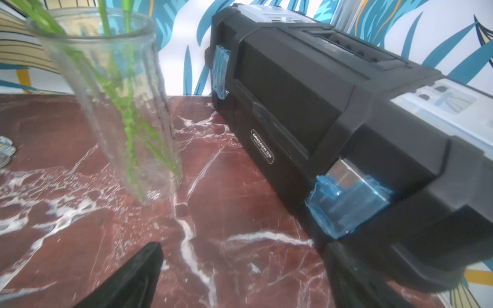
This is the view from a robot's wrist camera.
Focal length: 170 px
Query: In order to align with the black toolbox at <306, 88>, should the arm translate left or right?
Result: right
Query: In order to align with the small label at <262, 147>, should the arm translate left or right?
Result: right
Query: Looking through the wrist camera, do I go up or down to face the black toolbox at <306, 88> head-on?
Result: up
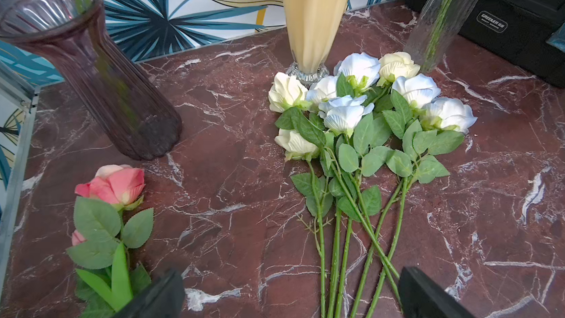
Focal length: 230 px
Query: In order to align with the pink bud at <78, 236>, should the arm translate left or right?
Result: left
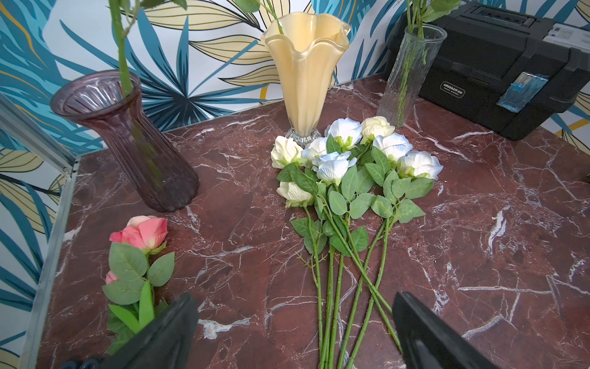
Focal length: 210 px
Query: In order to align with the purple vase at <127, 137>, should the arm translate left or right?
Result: left
